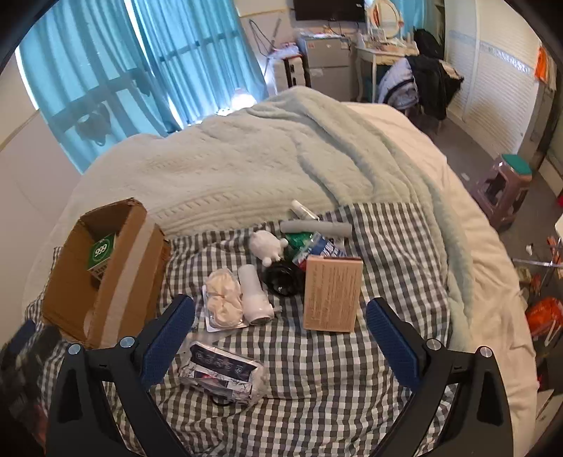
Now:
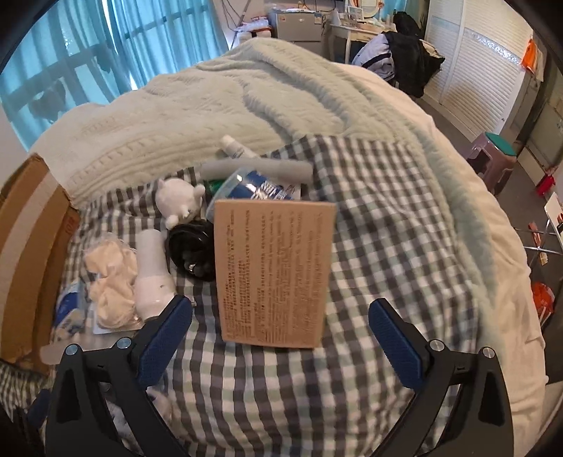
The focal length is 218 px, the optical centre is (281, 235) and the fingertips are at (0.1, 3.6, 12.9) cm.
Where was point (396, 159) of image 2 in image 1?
[407, 215]
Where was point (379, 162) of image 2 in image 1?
[395, 219]
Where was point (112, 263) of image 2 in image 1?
[228, 287]
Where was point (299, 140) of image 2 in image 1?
[344, 207]
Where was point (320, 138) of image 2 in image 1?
[357, 206]
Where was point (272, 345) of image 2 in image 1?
[329, 330]
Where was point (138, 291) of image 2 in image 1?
[246, 304]
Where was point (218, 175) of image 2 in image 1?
[292, 230]
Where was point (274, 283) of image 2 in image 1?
[333, 297]
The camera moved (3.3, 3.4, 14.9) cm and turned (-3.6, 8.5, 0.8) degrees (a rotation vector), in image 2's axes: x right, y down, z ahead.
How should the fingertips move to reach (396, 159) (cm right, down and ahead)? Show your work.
Same point in image 1: (407, 215)
Lens distortion: too large to triangulate
Depth by eye: about 24.1 cm
Right of the camera: about 15.0 cm
Down from the camera: about -9.9 cm
From the fingertips = (right, down, depth) - fingertips = (15.0, -9.9, 24.1) - (0.1, 3.6, 12.9) = (14.9, -13.5, 11.2) cm
Between the fingers? no
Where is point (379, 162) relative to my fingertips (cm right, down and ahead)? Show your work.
Same point in image 1: (395, 219)
Lens distortion: too large to triangulate
Depth by eye: about 23.8 cm
Right of the camera: about 12.1 cm
Down from the camera: about -9.0 cm
From the fingertips = (right, down, depth) - fingertips = (12.1, -9.0, 23.8) - (0.1, 3.6, 12.9) = (12.0, -12.6, 10.9) cm
Between the fingers? no
